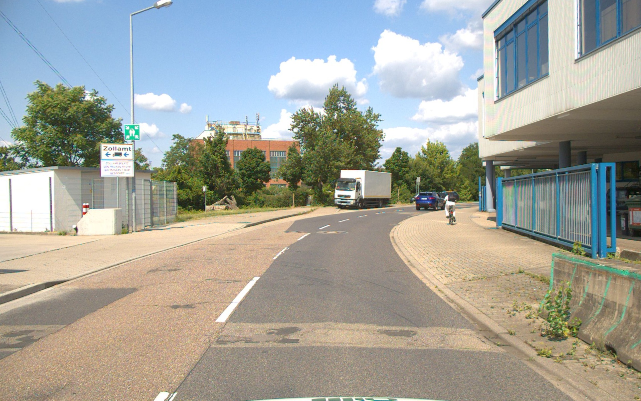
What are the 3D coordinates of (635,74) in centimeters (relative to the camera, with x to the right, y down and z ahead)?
(896, -337, 1559)

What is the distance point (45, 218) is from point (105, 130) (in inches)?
987

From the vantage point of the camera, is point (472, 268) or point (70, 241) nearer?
point (472, 268)

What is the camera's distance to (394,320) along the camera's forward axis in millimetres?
6838

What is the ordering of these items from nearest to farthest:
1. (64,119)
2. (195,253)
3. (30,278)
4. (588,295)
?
(588,295) → (30,278) → (195,253) → (64,119)

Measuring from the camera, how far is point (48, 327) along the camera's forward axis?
669 cm

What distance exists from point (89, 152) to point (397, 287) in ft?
132

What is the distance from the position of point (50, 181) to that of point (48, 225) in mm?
1915

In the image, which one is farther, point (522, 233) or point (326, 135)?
point (326, 135)

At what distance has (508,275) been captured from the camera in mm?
10517

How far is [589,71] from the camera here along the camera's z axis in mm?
18140

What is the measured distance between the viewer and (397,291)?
8907 millimetres

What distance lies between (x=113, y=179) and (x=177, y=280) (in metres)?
17.2

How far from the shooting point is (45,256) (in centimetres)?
1364

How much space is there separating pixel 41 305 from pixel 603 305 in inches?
300

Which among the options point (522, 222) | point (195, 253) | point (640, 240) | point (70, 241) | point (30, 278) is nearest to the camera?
point (30, 278)

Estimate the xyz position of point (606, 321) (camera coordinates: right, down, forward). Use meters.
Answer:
(3.03, 1.27, 5.81)

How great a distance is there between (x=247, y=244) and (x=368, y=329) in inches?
438

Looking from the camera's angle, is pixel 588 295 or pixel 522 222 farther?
pixel 522 222

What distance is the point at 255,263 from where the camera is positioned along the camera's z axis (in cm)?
1254

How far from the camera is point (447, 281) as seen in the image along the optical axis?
398 inches

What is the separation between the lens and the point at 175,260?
13.4m

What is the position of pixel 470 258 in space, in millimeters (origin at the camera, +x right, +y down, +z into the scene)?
(3534, 1427, 13148)
